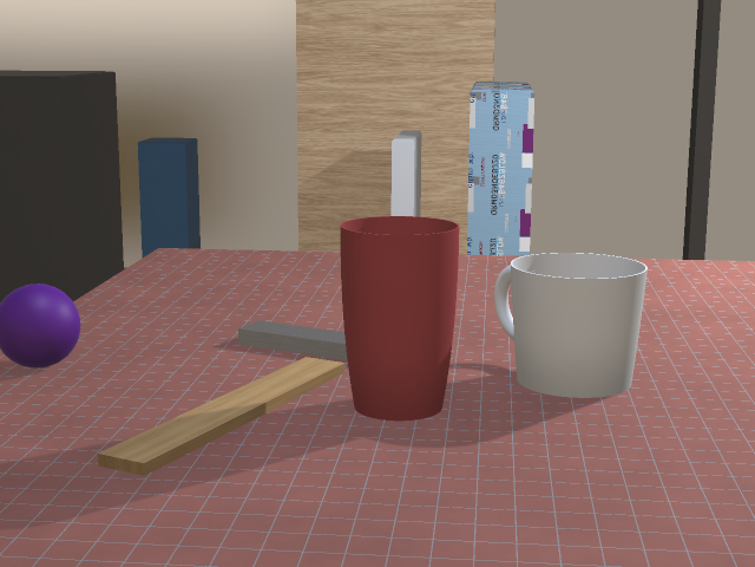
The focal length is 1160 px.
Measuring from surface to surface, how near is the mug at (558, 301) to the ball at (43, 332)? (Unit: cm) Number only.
28.5
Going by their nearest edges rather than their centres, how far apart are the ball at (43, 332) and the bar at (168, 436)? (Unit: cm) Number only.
13.3
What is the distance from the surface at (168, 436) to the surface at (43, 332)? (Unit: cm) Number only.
17.1
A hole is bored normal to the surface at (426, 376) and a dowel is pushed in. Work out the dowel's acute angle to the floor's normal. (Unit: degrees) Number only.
83
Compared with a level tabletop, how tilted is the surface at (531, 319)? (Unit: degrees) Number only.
85
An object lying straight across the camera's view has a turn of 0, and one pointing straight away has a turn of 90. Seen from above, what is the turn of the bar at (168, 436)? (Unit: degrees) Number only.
62
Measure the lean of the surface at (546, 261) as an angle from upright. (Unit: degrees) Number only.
3
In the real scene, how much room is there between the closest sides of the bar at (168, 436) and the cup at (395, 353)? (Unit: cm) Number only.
3.6
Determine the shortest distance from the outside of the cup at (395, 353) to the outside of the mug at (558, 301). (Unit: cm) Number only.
5.1
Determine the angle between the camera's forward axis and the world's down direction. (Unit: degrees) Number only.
78
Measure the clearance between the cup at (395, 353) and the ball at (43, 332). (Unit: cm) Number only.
19.7
